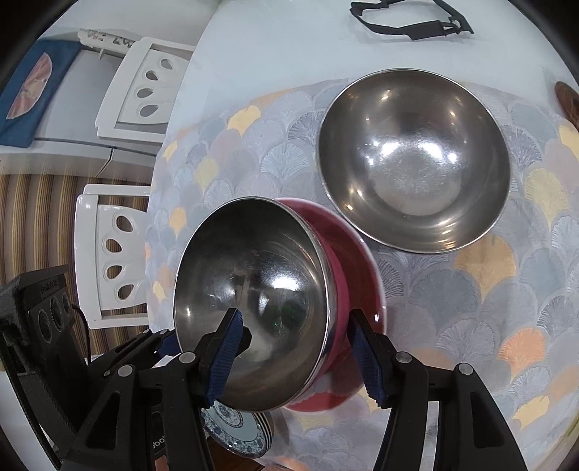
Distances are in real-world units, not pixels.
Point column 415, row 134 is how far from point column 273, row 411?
12.7 in.
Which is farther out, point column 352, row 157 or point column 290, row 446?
Point column 290, row 446.
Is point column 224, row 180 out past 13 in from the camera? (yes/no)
No.
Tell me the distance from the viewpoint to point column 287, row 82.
8.6 in.
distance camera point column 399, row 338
6.2 in.
